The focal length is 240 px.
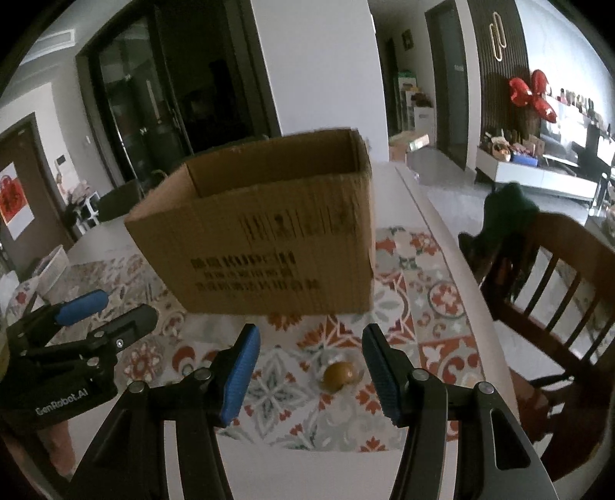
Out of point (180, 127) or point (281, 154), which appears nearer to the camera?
point (281, 154)

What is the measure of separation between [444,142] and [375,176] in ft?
10.037

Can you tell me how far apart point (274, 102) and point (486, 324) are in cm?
134.3

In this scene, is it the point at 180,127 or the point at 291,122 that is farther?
the point at 180,127

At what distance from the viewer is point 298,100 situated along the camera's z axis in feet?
3.452

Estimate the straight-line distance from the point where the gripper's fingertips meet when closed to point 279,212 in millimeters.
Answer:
80

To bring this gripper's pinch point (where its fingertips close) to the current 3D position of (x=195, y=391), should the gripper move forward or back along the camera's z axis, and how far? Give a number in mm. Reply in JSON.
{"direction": "back", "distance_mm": 63}

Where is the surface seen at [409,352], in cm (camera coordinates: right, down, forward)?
(9.1, 8.1, 19.6)

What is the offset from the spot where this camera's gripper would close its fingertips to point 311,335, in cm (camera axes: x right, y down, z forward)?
(-0.1, 3.4, 10.2)

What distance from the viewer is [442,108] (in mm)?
2280

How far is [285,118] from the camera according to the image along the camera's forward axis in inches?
44.37

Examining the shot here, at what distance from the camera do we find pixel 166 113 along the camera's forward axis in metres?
1.171

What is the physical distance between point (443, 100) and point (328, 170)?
330.5 centimetres

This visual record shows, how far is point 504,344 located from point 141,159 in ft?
8.725

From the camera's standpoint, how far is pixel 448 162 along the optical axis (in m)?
2.325

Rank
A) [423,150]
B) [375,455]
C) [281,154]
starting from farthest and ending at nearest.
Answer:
1. [423,150]
2. [281,154]
3. [375,455]

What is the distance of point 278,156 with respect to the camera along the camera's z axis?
266 mm

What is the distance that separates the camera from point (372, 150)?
4.000ft

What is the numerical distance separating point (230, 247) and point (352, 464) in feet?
0.661

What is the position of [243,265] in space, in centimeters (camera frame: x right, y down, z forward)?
(-5.8, 0.0, 20.0)

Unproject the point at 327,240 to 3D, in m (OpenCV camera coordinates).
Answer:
(0.012, -0.018, 0.171)

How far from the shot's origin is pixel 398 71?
8.811ft

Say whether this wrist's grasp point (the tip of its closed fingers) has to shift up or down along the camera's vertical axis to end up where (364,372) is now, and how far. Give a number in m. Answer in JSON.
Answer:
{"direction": "down", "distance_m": 0.059}

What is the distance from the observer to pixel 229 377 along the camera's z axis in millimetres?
77

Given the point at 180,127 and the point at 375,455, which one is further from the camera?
the point at 180,127

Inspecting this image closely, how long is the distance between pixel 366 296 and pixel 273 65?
4.286ft

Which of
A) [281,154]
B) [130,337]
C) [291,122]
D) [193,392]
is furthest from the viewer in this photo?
[291,122]
